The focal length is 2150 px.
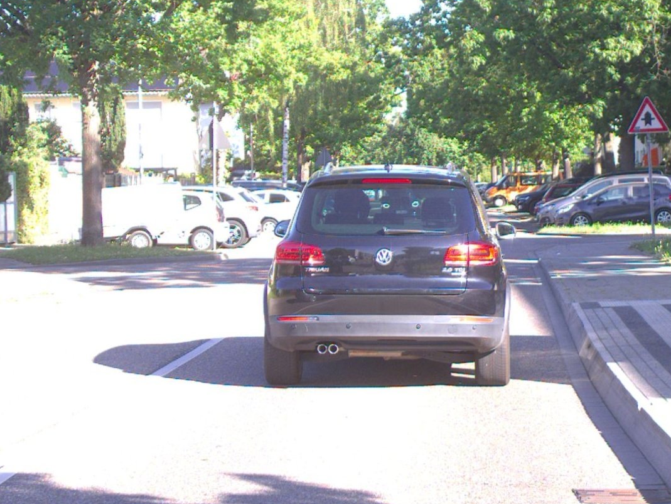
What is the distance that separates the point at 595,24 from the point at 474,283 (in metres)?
60.8

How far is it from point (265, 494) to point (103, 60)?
35280mm

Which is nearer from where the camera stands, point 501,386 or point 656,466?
point 656,466

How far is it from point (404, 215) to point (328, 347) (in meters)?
1.07

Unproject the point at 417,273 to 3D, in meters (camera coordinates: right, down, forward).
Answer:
(0.58, 0.15, 15.08)

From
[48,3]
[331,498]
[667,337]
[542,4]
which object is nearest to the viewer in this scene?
[331,498]

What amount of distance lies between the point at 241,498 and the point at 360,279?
4.42 metres

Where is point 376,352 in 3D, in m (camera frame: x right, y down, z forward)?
(0.29, 0.70, 15.08)

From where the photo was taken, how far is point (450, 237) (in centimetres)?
1509

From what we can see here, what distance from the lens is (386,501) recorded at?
34.9 feet

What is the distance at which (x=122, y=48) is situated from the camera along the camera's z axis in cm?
4294

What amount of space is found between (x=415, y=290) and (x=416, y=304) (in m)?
0.10

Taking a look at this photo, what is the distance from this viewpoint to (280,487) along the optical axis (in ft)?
36.3

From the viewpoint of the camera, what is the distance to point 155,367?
58.3 feet

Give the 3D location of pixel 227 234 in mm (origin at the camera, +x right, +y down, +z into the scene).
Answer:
(-2604, -430, 51811)

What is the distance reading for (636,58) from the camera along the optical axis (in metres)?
67.2

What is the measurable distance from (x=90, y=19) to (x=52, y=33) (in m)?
0.93

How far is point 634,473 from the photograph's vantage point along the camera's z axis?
1177 centimetres

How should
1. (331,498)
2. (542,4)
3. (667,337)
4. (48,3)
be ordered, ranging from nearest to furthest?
(331,498) < (667,337) < (48,3) < (542,4)

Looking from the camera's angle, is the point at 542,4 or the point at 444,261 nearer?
the point at 444,261

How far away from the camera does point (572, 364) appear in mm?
18396

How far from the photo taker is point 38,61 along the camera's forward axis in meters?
44.1

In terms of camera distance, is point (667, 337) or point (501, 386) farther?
point (667, 337)
